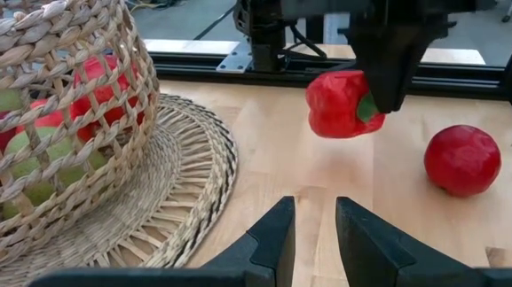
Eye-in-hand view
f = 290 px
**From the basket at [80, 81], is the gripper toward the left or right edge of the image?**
Right.

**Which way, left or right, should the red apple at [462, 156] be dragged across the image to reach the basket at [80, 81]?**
Left.

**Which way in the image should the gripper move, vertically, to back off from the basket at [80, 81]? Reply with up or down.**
Down.

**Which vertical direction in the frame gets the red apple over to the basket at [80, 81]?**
Up.

